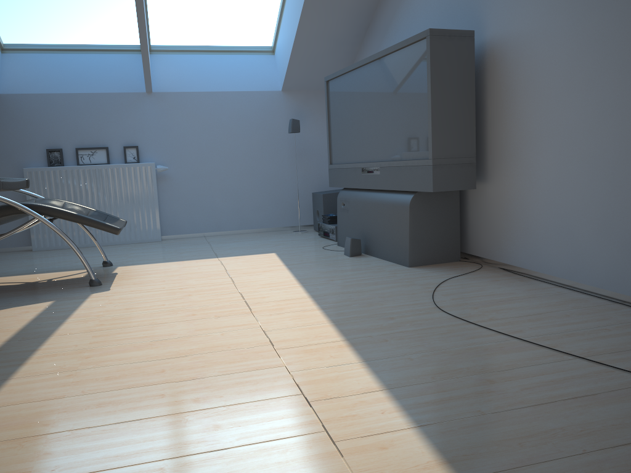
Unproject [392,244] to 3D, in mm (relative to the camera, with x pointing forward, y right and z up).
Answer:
(3745, 530, -57)

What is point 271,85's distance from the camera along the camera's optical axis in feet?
19.2

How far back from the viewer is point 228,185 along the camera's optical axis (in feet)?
19.0

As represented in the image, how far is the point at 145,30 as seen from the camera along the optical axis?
4.70 meters

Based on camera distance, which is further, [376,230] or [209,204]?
[209,204]

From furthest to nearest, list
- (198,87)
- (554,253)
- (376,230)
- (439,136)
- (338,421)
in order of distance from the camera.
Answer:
(198,87) > (376,230) > (439,136) > (554,253) > (338,421)

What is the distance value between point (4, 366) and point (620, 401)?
81.4 inches

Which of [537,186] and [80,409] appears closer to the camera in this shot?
[80,409]

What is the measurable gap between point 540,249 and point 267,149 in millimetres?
3513

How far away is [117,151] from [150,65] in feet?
3.17

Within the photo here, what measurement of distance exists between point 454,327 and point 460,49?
1829 millimetres

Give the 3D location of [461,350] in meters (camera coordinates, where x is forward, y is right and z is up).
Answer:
(1.96, 0.53, -0.41)

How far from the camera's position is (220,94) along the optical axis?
568cm

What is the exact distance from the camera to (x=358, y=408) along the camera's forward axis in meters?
1.54

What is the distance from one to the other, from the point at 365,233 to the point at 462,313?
69.7 inches

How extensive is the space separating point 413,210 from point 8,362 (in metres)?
2.40

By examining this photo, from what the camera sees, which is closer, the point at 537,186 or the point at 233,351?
the point at 233,351

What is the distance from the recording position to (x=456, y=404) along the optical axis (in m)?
1.53

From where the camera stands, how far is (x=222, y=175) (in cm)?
578

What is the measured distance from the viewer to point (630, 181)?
2383 millimetres

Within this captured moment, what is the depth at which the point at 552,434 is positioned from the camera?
52.9 inches

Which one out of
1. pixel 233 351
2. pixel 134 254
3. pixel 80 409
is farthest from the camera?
pixel 134 254

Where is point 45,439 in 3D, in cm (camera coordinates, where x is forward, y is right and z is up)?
(144, -71, -54)
